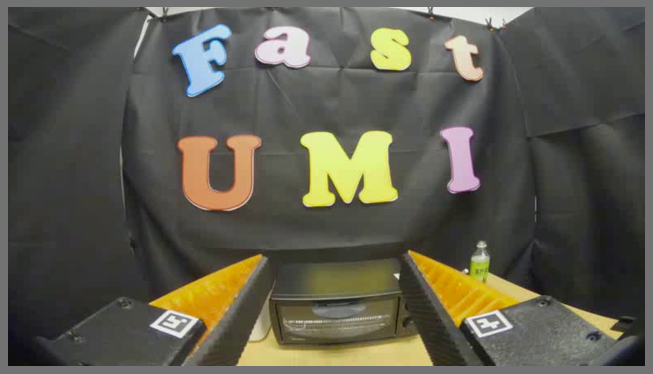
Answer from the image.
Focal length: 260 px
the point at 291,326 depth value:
19.2 in.
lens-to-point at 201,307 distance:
3.6 in.
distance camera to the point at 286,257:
35.2 in.
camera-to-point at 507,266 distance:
38.2 in.
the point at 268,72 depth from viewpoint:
36.0 in.
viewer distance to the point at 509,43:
37.4 in.
